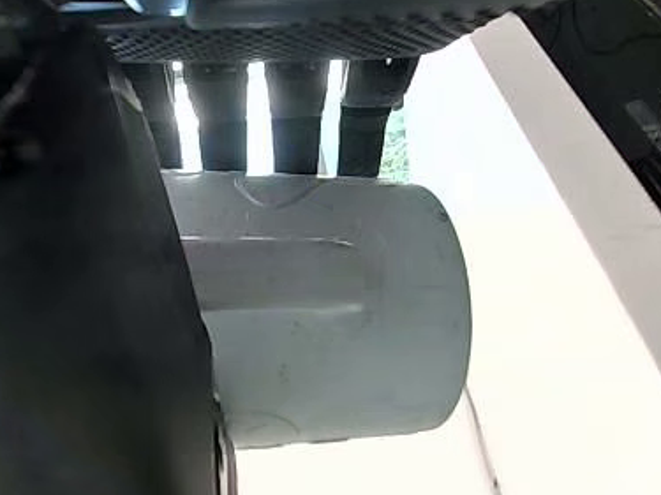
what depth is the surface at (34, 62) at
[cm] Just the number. 4.5
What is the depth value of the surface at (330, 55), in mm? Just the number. 90
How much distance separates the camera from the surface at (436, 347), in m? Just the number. 0.119
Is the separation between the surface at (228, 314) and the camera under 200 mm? Yes
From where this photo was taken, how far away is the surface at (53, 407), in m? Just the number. 0.051
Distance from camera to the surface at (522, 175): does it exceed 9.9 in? Yes
